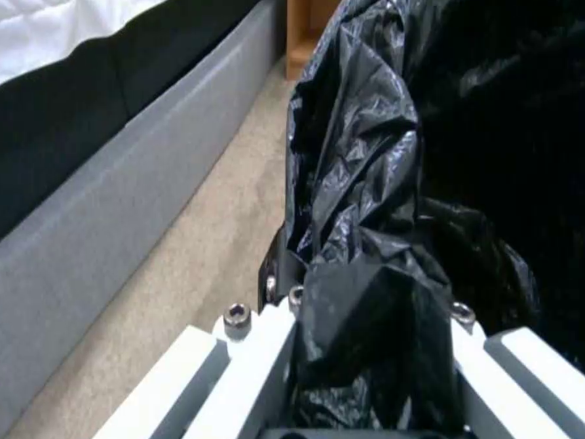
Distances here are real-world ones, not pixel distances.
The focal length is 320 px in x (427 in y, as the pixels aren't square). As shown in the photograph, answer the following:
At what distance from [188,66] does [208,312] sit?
1.316 feet

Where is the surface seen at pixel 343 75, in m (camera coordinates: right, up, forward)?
(0.022, 0.047, 0.138)

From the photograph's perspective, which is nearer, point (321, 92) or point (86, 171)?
point (321, 92)

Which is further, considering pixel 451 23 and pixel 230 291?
pixel 230 291

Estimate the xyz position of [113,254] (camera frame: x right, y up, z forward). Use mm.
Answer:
(-294, -43, 527)

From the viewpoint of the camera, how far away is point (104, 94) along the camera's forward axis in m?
0.486

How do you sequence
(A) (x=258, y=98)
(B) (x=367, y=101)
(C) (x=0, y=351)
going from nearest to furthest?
1. (B) (x=367, y=101)
2. (C) (x=0, y=351)
3. (A) (x=258, y=98)

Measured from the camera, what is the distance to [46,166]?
0.412 metres

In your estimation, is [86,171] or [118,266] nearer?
[86,171]

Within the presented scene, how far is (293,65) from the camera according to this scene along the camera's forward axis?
111.9cm

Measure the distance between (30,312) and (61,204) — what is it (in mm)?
109

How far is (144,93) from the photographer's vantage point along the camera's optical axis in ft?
1.874

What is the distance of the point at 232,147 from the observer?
0.855 metres

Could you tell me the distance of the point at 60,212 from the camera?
425 mm

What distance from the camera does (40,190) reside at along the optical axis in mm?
410

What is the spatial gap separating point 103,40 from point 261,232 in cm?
36.6

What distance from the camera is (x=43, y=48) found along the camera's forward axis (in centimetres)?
33.5

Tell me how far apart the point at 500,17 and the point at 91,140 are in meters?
0.512

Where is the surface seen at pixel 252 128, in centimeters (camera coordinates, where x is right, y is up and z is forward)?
(-11.4, 19.7, 92.2)

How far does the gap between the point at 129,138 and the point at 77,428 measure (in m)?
0.329

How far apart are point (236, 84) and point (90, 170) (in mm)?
468

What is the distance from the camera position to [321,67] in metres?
0.154

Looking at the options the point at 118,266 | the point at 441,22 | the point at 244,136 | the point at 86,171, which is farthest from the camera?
the point at 244,136
